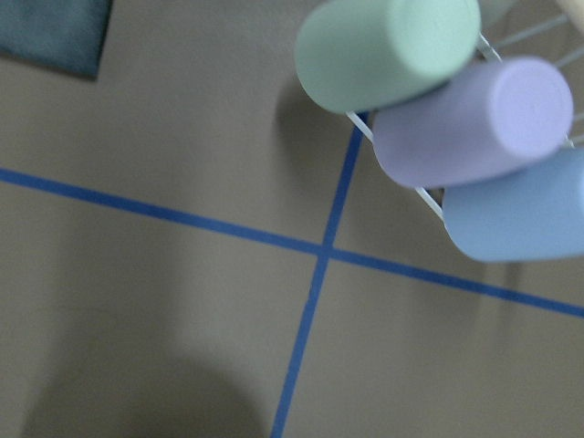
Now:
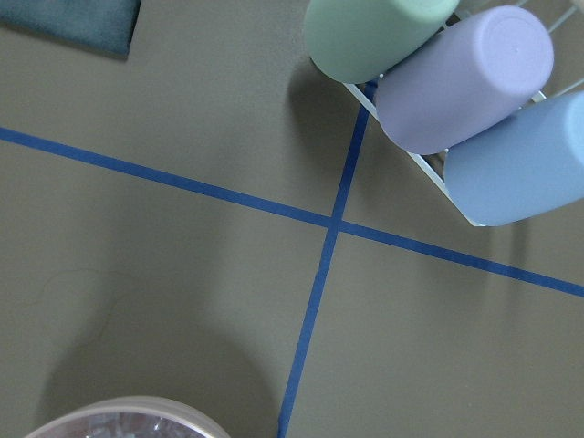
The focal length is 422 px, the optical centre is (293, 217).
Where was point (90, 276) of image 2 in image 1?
[66, 313]
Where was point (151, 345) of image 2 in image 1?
[134, 382]
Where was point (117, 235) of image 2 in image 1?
[93, 270]
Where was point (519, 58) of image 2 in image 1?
[535, 118]
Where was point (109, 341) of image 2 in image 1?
[90, 380]
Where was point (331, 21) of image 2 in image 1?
[325, 56]
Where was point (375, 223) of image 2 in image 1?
[367, 249]
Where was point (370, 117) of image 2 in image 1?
[362, 137]
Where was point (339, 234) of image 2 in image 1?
[330, 261]
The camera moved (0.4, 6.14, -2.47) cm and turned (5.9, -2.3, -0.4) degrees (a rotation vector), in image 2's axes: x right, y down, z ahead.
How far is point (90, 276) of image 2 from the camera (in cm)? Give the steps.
Match in image 1: (66, 313)
Lens distortion: small
Without the rotation = (66, 313) rotated by (-5.9, 2.3, 0.4) degrees = (80, 356)
Parallax in y = 356 - 276 = 80 px
Pixels from centre = 356 - 217 = 139 px
Depth = (focal length * move down - pixels from centre * move ahead) / parallax = (422 * 6.14 - 139 * (-2.47)) / 80 = (2591.08 - (-343.33)) / 80 = 2934.41 / 80 = 36.7 cm
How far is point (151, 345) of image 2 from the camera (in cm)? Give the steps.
Match in image 1: (134, 382)
Lens distortion: small
Without the rotation = (134, 382) rotated by (-5.9, 2.3, 0.4) degrees = (145, 430)
Parallax in y = 430 - 345 = 85 px
Pixels from centre = 430 - 217 = 213 px
Depth = (focal length * move down - pixels from centre * move ahead) / parallax = (422 * 6.14 - 213 * (-2.47)) / 85 = (2591.08 - (-526.11)) / 85 = 3117.19 / 85 = 36.7 cm
